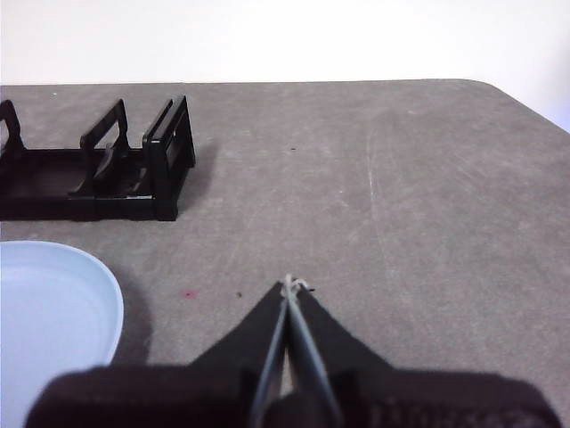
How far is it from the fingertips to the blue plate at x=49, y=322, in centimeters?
21.3
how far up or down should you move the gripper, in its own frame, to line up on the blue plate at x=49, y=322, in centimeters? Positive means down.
9.1
